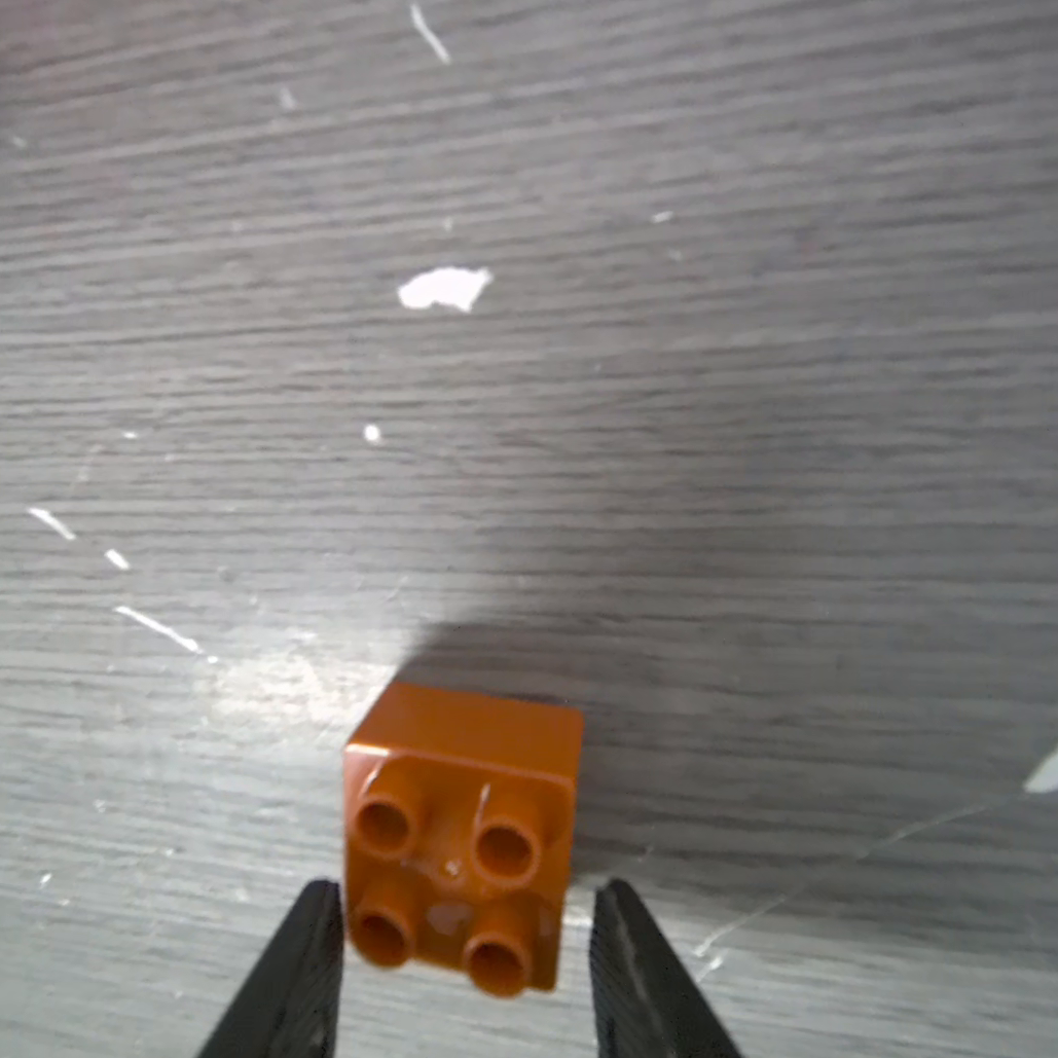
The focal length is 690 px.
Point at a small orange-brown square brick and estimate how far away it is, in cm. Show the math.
Pixel: (457, 763)
Endpoints: (346, 825), (570, 855)
Apparent size = sqrt((570 - 346)**2 + (855 - 825)**2) = 226 px
Actual size ~ 2.9 cm
Depth = focal length * actual size / apparent size = 690 * 2.9 / 226 = 8.9 cm
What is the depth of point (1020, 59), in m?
0.08
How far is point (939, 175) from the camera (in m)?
0.08
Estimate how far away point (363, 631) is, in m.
0.11
